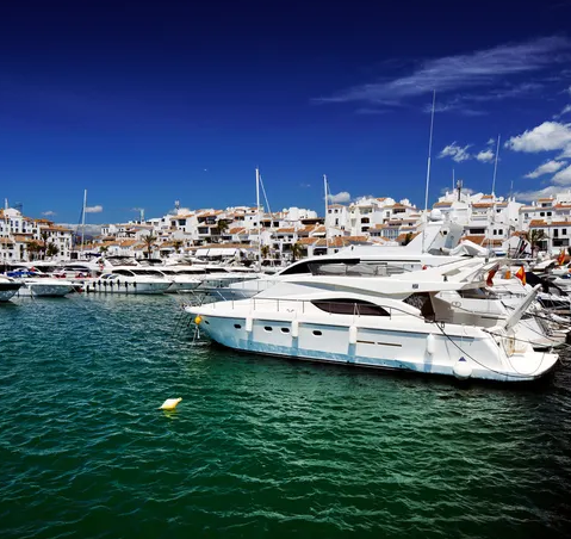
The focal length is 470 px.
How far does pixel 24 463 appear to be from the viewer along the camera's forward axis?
10443 mm

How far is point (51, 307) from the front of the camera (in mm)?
39041

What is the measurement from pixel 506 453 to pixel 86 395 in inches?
482

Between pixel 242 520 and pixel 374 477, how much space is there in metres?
3.10

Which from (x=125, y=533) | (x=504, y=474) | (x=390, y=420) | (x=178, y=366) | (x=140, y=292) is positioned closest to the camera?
(x=125, y=533)

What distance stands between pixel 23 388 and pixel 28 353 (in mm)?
5939

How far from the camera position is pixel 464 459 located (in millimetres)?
11172

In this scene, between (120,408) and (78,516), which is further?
(120,408)

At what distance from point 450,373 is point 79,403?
1237cm

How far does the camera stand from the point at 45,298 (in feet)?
149

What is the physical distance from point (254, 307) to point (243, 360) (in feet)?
7.66

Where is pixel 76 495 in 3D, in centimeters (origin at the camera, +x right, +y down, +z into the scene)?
(-404, 436, 919)

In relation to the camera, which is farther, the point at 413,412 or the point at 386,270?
the point at 386,270

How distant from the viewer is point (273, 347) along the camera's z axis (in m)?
19.4

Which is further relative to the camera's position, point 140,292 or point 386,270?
point 140,292

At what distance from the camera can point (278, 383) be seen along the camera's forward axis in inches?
652

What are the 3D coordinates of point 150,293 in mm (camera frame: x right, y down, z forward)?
(-14922, 2701, 51668)

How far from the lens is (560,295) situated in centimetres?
4041

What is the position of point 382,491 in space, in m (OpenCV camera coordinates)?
(1.91, 4.41, 9.63)

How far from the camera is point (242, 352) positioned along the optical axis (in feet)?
66.4

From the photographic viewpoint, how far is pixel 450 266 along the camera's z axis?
62.3ft

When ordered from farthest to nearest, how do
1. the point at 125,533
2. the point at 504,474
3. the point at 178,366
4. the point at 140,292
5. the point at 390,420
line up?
the point at 140,292 → the point at 178,366 → the point at 390,420 → the point at 504,474 → the point at 125,533

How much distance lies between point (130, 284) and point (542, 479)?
4725 centimetres
